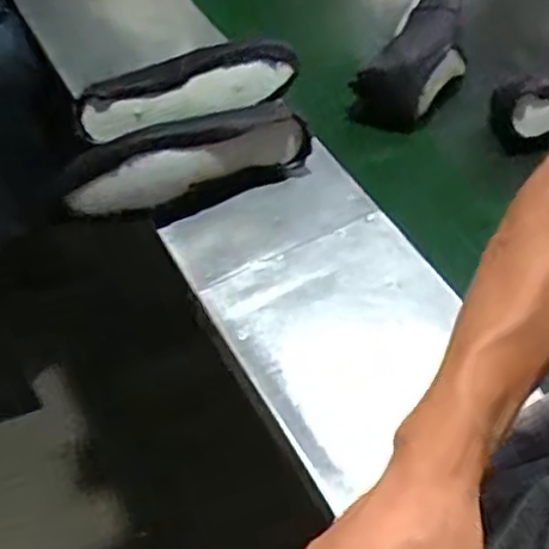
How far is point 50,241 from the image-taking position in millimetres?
797

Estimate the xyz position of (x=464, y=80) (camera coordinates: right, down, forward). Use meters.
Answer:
(0.247, -0.251, 0.983)

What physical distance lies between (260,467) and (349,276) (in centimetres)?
68.5

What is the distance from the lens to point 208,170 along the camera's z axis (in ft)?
2.672

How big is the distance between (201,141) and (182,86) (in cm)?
11.8

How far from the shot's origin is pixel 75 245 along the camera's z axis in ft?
2.689

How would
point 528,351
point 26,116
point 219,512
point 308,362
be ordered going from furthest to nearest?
point 219,512, point 26,116, point 308,362, point 528,351

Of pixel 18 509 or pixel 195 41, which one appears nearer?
pixel 18 509

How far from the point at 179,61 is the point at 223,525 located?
0.851m

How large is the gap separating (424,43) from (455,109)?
98 mm

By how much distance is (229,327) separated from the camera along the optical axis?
2.424 ft

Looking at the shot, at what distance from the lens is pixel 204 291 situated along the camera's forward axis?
0.769 m

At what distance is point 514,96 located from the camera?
1.010m

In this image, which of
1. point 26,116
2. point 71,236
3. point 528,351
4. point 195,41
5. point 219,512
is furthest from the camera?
point 195,41

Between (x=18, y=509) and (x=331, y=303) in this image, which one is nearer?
(x=331, y=303)

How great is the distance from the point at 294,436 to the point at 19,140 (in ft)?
1.770

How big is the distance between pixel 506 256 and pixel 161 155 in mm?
446

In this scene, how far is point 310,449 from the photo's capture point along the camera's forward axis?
66.0 centimetres

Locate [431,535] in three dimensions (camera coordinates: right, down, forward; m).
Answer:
(0.072, 0.120, 0.345)

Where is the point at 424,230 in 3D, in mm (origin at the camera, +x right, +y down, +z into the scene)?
(205, -59, 1035)

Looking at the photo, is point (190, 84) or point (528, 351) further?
point (190, 84)

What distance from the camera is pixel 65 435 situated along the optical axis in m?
1.396

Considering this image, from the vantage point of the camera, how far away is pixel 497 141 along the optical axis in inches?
40.26
